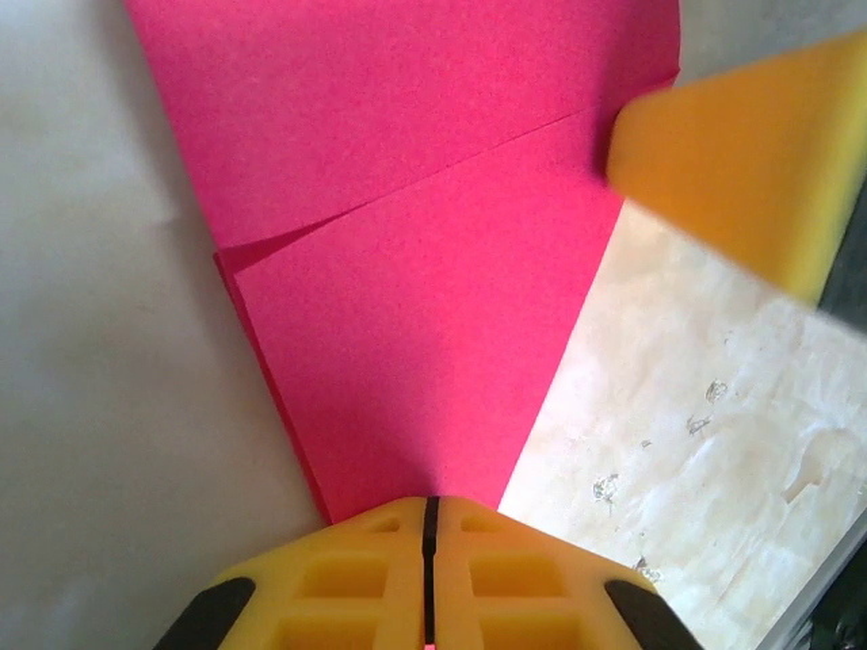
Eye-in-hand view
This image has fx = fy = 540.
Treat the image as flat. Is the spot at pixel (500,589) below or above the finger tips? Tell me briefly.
The spot at pixel (500,589) appears below the finger tips in the image.
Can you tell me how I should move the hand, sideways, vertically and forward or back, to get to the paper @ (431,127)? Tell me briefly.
That's 0 mm right, 65 mm up and 10 mm forward.
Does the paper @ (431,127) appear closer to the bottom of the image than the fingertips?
No.
